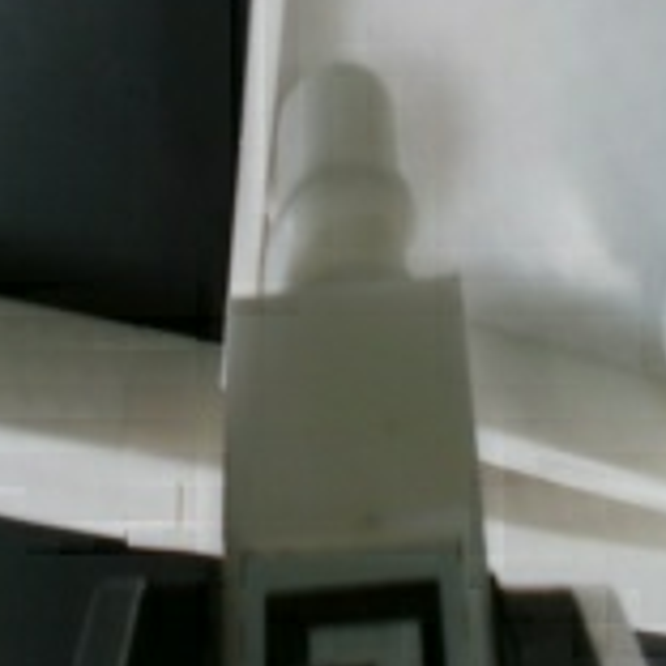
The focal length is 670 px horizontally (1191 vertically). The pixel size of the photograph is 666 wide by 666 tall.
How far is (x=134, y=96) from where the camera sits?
0.179m

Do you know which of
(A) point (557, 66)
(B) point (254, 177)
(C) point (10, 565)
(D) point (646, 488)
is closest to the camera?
(B) point (254, 177)

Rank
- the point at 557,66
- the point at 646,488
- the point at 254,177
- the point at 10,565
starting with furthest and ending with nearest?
the point at 10,565, the point at 646,488, the point at 557,66, the point at 254,177

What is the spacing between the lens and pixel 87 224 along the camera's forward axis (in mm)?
194

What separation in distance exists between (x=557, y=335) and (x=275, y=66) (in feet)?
0.347

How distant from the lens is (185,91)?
0.179 metres

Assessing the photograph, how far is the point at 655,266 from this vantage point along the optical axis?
19.8 centimetres

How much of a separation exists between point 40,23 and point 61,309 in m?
0.054

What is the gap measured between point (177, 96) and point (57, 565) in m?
0.123

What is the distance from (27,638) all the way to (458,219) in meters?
0.190

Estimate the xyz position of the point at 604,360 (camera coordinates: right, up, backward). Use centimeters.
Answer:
(8.2, -0.5, -20.9)

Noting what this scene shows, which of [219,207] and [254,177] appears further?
[219,207]

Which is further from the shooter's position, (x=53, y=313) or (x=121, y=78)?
(x=53, y=313)

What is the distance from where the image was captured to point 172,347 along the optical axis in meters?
0.205

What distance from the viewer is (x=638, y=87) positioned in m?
0.177

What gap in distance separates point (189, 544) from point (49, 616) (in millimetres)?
94

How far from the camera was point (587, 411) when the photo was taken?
0.201m

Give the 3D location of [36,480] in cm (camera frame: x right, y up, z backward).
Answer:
(-8.3, -2.3, -18.7)

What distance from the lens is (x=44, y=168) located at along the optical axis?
0.187 m

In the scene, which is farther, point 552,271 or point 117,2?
point 552,271

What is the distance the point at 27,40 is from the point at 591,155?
0.151 meters

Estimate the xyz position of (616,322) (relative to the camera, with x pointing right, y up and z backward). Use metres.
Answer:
(0.084, 0.002, -0.204)

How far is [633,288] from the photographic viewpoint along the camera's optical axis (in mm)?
200
